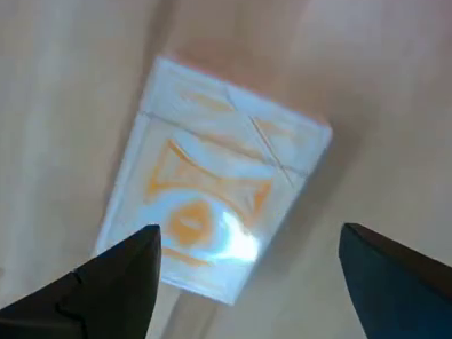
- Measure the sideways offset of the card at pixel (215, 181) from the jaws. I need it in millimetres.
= 12 to the left
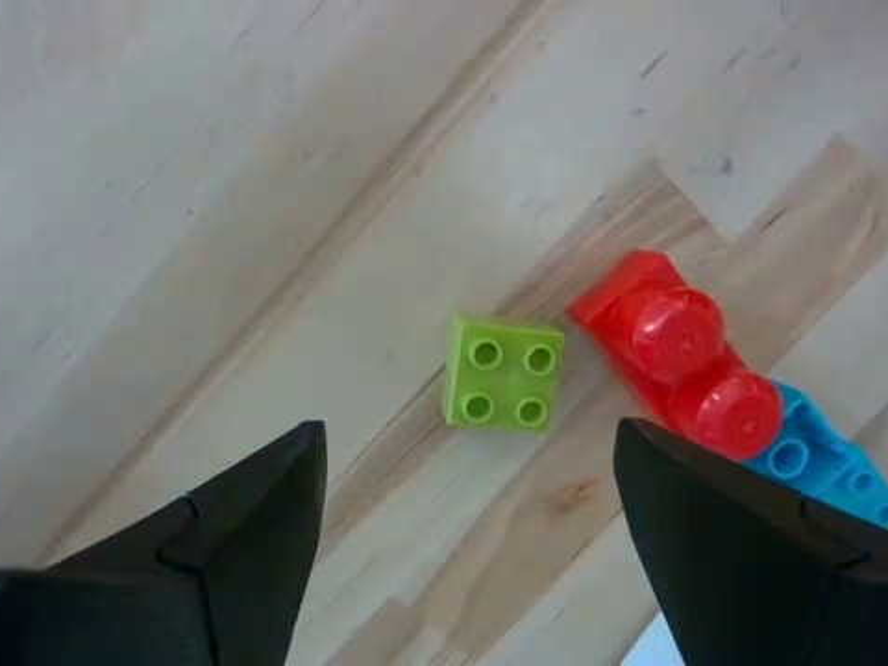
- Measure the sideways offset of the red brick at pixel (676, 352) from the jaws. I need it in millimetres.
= 60 to the right
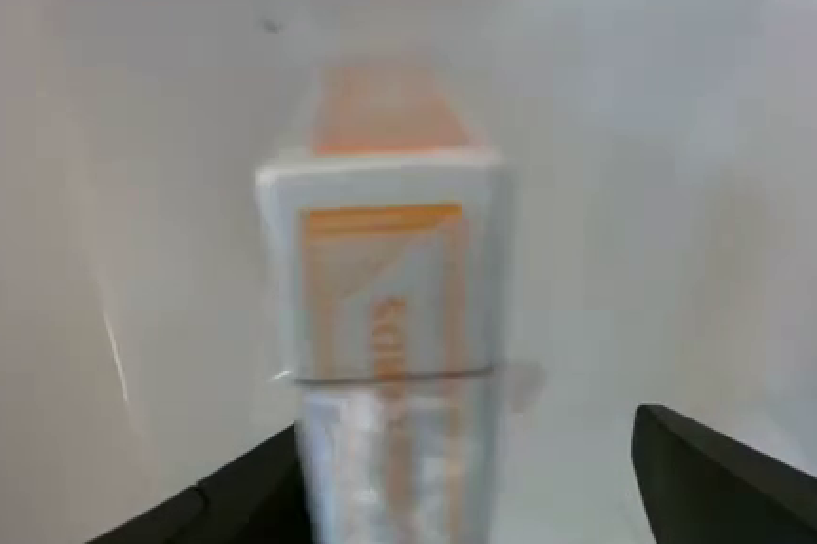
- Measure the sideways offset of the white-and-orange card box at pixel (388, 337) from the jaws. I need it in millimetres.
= 15 to the left
